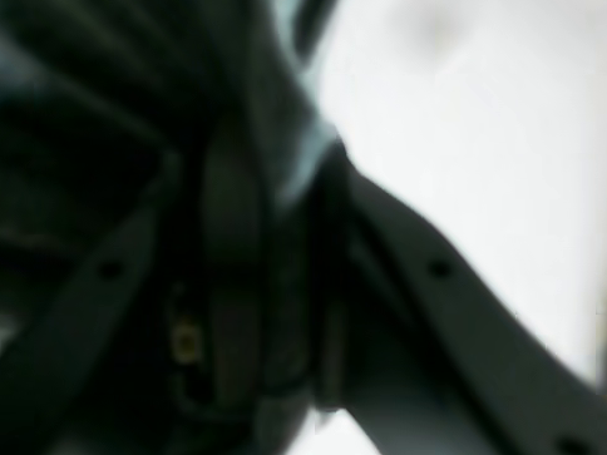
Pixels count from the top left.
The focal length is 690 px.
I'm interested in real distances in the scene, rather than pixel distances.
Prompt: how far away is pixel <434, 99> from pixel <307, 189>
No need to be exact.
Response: 44 centimeters

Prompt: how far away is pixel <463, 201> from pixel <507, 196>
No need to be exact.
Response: 5 centimeters

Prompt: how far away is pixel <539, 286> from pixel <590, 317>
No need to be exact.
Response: 7 centimeters

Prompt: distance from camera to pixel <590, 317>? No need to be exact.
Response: 59 centimeters

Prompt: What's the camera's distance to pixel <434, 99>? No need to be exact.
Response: 52 centimeters

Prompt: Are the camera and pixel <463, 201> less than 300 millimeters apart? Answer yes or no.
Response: no

